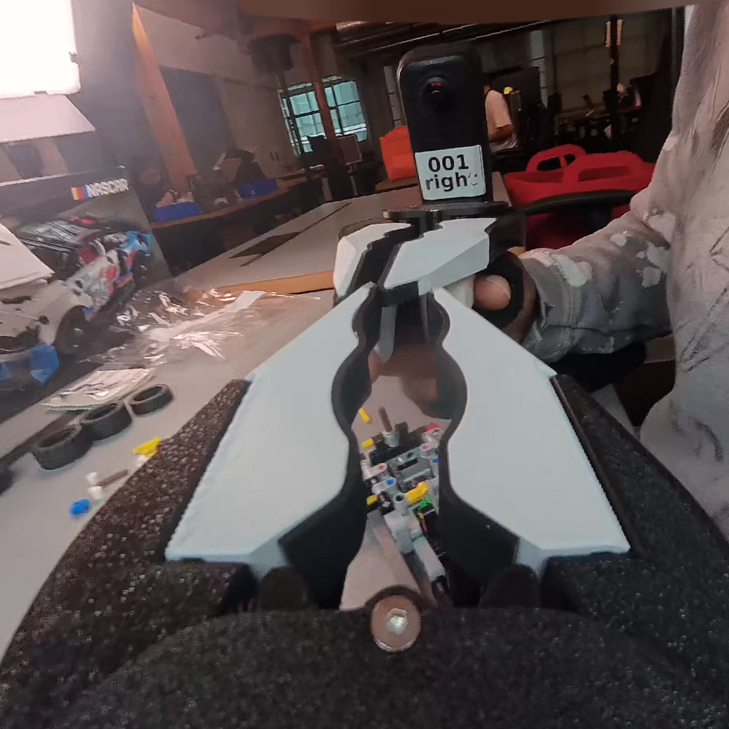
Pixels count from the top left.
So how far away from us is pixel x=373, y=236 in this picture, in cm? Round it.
Approx. 19 centimeters.
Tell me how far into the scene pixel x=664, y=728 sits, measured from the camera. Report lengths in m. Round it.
Approx. 0.04 meters.
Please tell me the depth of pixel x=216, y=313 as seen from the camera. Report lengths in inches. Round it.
Approx. 30 inches.
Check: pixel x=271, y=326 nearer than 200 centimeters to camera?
Yes.
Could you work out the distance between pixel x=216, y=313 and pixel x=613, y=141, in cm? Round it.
Approx. 461 centimeters.
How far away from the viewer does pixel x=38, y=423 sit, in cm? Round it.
Approx. 58 centimeters.
